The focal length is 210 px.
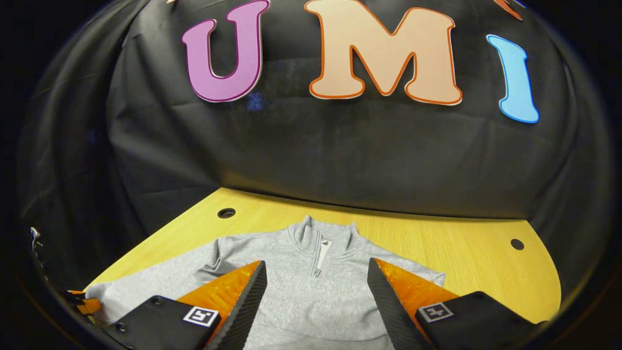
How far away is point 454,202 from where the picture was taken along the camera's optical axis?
459mm

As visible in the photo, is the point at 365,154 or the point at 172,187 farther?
the point at 172,187

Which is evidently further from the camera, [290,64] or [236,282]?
[290,64]

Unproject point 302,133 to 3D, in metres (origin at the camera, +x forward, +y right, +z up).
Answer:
(0.504, -0.021, 0.119)

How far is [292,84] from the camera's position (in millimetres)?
446

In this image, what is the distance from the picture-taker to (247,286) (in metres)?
0.103

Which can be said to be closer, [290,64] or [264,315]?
[264,315]

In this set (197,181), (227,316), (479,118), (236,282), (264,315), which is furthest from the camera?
(197,181)

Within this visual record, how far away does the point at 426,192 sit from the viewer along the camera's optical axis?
0.478 metres

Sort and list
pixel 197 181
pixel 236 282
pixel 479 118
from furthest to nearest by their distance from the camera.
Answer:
1. pixel 197 181
2. pixel 479 118
3. pixel 236 282

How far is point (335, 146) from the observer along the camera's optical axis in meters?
0.501

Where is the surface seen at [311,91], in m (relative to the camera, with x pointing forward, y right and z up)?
(0.445, 0.000, 0.225)

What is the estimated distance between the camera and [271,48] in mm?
404

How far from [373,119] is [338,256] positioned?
0.355 meters

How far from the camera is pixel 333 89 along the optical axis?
1.411 ft

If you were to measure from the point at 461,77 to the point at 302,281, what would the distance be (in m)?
0.629

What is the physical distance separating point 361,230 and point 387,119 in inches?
12.38

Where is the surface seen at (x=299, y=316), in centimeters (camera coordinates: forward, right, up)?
(24.1, -2.0, -25.0)

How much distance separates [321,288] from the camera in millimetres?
304

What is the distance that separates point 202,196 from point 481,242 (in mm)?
929

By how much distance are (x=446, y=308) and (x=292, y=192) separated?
0.556 metres

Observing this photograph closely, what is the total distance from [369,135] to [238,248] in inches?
16.72

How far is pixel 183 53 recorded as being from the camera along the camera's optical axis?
408 millimetres
